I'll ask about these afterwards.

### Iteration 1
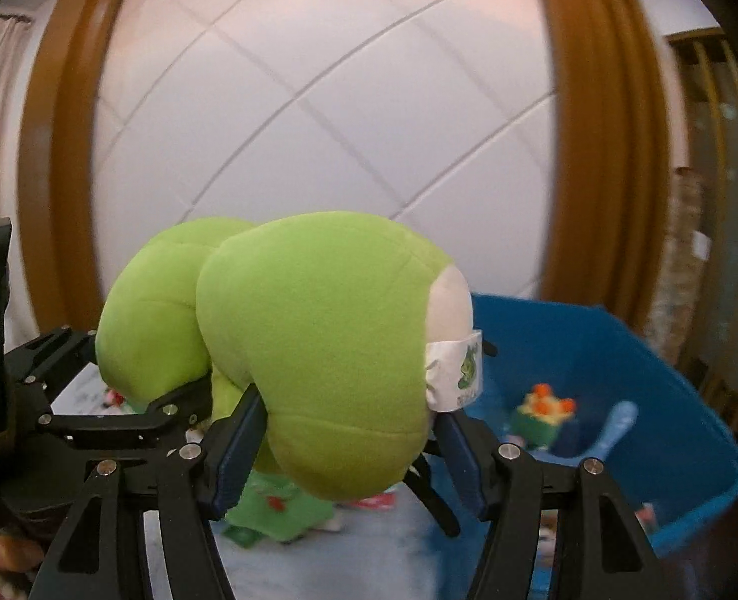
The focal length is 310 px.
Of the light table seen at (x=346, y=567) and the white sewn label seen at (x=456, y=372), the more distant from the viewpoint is the light table.

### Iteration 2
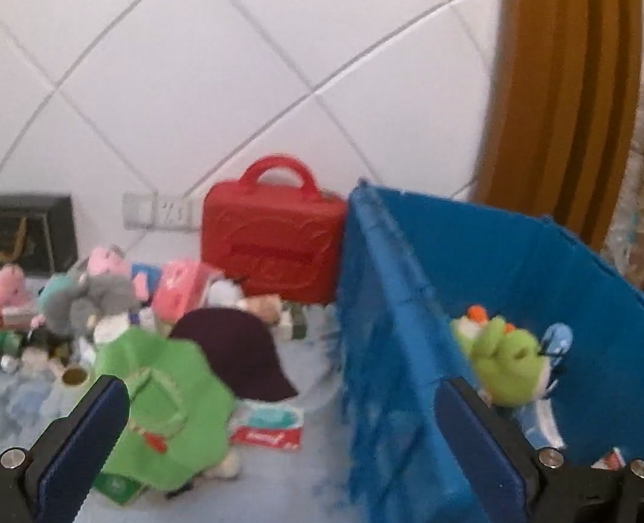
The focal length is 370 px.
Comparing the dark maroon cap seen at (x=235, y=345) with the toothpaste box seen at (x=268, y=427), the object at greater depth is the dark maroon cap.
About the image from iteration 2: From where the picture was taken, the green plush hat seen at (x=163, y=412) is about 0.384m away.
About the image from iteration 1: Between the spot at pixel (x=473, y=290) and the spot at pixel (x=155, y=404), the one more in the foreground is the spot at pixel (x=155, y=404).
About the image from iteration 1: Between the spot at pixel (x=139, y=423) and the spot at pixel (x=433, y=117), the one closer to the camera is the spot at pixel (x=139, y=423).
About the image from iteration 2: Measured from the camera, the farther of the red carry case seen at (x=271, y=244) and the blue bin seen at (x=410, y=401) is the red carry case.
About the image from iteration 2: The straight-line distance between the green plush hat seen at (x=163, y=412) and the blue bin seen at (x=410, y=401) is 0.303m.
